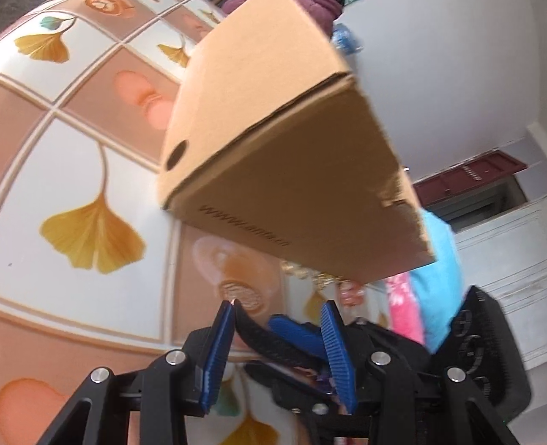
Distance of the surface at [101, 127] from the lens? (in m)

0.118 meters

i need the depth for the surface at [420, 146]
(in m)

2.397 meters

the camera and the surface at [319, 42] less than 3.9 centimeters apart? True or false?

false

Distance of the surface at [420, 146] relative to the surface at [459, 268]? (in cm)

233.2 centimeters

